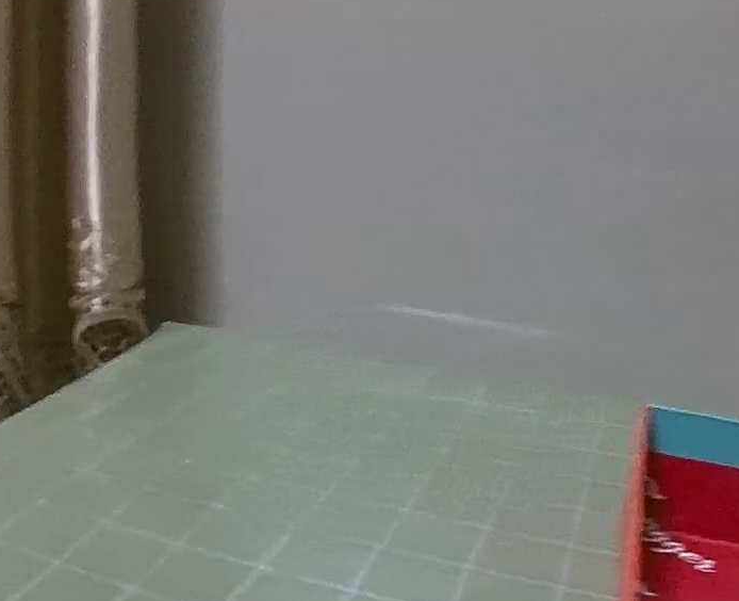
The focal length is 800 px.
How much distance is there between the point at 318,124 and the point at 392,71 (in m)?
0.069

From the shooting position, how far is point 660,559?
298 mm

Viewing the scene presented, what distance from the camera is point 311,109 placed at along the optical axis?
0.586 meters

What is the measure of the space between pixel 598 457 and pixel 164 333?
0.331 meters

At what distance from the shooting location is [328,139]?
0.585m

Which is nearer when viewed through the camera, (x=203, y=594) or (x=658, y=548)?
(x=203, y=594)

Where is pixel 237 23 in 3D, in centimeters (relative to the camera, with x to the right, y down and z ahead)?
(-10.1, -21.9, 59.2)

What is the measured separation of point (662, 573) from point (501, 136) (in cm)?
33.6

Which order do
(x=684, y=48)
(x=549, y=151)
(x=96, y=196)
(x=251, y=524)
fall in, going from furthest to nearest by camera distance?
(x=96, y=196), (x=549, y=151), (x=684, y=48), (x=251, y=524)

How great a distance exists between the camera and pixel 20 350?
0.561 metres

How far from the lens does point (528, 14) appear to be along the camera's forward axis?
514 mm

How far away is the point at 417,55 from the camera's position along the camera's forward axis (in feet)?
1.800

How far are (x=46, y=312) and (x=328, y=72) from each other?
0.925 feet

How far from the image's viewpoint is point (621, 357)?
0.536 meters

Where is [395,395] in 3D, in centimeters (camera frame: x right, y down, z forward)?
(1.5, 5.6, 46.6)

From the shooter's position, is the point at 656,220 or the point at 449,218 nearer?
the point at 656,220

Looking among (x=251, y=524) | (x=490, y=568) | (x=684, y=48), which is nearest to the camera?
(x=490, y=568)

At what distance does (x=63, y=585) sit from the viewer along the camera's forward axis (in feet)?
0.859

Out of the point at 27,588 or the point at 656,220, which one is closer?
the point at 27,588

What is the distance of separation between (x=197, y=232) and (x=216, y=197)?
0.113ft

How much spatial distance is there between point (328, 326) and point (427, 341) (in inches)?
3.13

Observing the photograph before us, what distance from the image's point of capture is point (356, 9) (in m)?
0.557

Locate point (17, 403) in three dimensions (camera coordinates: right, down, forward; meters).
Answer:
(-0.265, 0.069, 0.555)
